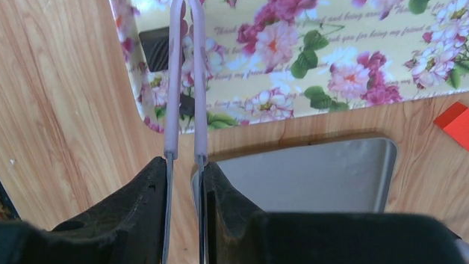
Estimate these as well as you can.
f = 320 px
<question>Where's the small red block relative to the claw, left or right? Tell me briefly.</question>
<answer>The small red block? right.</answer>
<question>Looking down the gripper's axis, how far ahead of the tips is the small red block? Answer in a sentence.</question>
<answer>That'd be 3.6 inches.</answer>
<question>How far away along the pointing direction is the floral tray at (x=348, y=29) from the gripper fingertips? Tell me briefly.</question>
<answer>Around 4.6 inches forward.</answer>
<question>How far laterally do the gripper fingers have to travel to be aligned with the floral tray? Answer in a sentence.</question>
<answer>That's 4.4 inches to the right.</answer>
